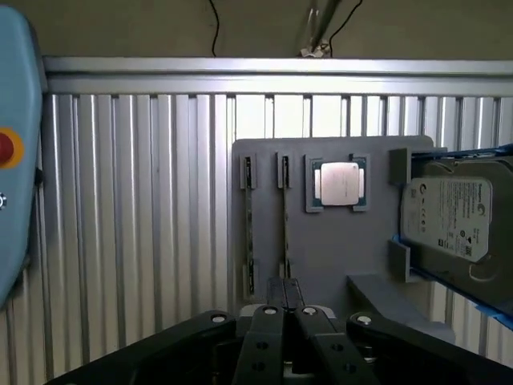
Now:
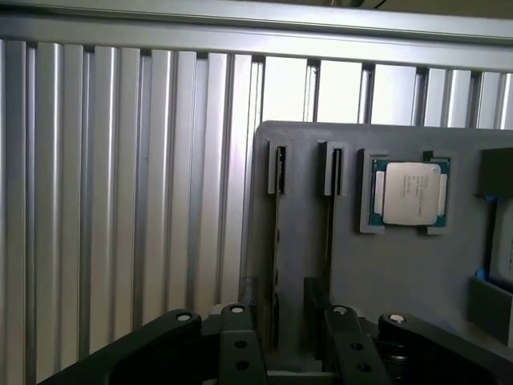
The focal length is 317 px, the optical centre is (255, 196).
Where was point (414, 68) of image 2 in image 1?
[339, 96]
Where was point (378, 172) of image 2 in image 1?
[316, 170]
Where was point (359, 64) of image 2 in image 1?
[300, 96]
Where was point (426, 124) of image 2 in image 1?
[351, 134]
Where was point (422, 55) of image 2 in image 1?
[344, 87]
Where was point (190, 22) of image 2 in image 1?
[182, 74]
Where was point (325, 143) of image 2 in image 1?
[277, 153]
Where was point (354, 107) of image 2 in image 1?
[299, 126]
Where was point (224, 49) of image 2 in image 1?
[207, 91]
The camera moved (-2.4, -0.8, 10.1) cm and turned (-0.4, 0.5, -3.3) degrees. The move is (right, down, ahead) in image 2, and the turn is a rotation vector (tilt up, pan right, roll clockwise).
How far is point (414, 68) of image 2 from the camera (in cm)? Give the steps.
Match in image 1: (339, 96)
Lens distortion: small
Corrected for the turn = (339, 96) rotated by (0.4, -0.5, 3.3) degrees = (342, 99)
Shift in x = 342 - 414 = -72 px
Pixels from centre = 342 - 255 = 87 px
Depth = (focal length · move right - pixels from centre · move ahead) / shift = (317 · (-2.4) - 87 · 10.1) / (-72) = (-760.8 - 878.7) / (-72) = -1639.5 / (-72) = 22.8 cm
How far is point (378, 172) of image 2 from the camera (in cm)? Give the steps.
Match in image 1: (316, 170)
Lens distortion: small
Corrected for the turn = (316, 170) rotated by (0.4, -0.5, 3.3) degrees = (315, 171)
Shift in x = 315 - 378 = -63 px
Pixels from centre = 315 - 255 = 60 px
Depth = (focal length · move right - pixels from centre · move ahead) / shift = (317 · (-2.4) - 60 · 10.1) / (-63) = (-760.8 - 606) / (-63) = -1366.8 / (-63) = 21.7 cm
